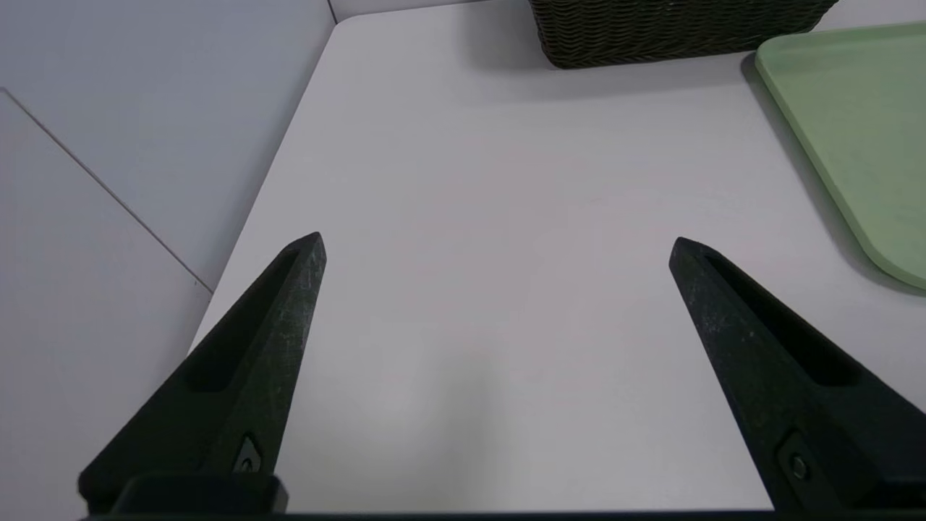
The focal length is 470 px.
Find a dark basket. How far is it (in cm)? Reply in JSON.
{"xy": [596, 31], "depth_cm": 39.7}
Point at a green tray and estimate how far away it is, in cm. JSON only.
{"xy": [843, 77], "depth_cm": 37.3}
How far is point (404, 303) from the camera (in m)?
0.307
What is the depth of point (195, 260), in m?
0.334
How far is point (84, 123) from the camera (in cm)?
25.3
